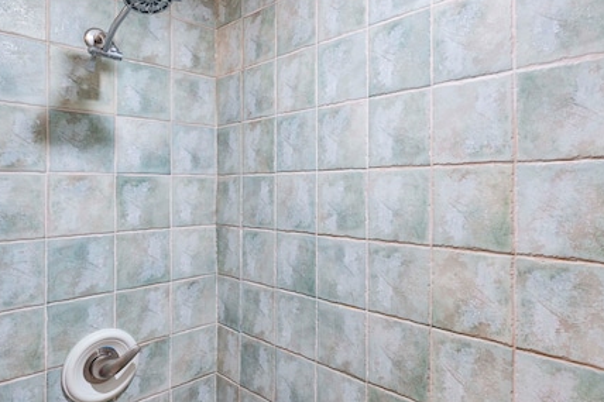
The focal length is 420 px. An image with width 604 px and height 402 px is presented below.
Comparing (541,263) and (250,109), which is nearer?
(541,263)

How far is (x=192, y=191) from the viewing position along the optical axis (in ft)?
4.63

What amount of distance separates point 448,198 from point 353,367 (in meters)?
0.49

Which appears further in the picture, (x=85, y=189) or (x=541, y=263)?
(x=85, y=189)

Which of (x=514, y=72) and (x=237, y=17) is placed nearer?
(x=514, y=72)

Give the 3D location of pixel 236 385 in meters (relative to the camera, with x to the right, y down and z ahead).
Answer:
(-0.21, 0.60, 1.42)

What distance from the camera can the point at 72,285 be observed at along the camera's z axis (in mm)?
1173

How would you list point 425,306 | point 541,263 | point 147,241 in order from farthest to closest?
point 147,241
point 425,306
point 541,263

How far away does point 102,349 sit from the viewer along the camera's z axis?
1.22 m

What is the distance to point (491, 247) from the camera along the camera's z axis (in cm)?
79

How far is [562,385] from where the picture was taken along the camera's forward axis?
720mm

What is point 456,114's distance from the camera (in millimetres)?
829

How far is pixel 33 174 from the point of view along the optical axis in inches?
43.2

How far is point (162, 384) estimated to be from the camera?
1375 mm

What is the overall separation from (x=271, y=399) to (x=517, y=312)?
81 centimetres

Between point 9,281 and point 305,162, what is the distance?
0.79m

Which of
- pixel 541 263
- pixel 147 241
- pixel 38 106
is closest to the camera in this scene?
pixel 541 263

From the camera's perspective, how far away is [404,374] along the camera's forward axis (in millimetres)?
946

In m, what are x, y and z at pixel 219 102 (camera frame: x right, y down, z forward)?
(-0.29, -0.35, 1.46)

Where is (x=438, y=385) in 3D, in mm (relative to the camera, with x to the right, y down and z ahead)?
(285, 381, 890)

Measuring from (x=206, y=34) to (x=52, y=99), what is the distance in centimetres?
55

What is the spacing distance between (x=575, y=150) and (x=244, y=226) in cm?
95

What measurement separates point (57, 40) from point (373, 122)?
0.87 meters
